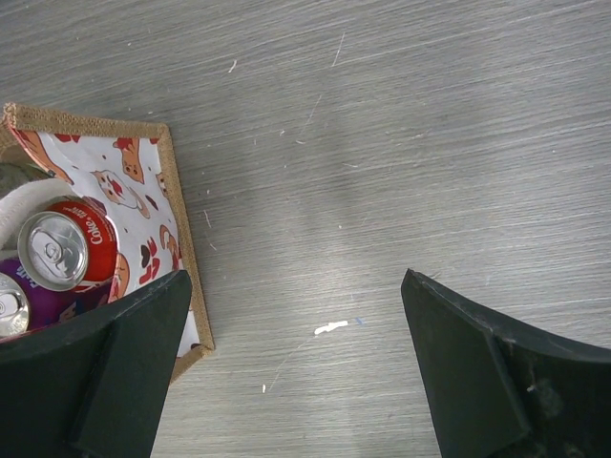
How much do the fingers need to go left or right to get in line with the small white scrap at x=336, y=324? Round it. Write numbers in words. -> Right: three centimetres.
Which side of the fingers is the purple soda can at x=31, y=307 on, and how far over? Round it. Write numbers in words. -> Left: nineteen centimetres.
Measure the gap from the fingertips to the red can at x=67, y=245. Round it. Write numbers in words. -> Eighteen centimetres.
remaining gripper advance to the small white scrap at x=336, y=324? Round it. Write numbers in words. -> Seven centimetres.
How far does the arm still need to advance before the fingertips are even with the purple soda can at x=31, y=307? Round it. Write numbers in words. -> Four centimetres.
